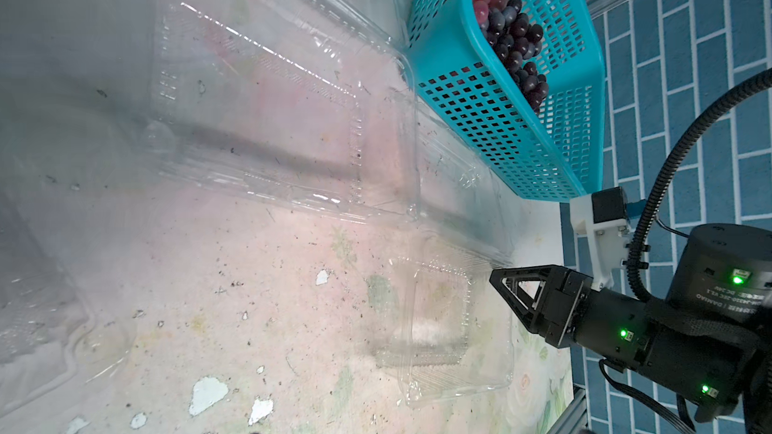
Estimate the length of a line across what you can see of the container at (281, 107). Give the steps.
True size ≈ 21.1 cm
Edge pixels: (153, 75), (413, 98)
Size in the image = sqrt((413 - 153)^2 + (98 - 75)^2) = 261 px
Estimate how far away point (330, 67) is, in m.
0.26
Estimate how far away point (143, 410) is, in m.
0.17
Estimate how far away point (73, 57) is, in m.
0.15
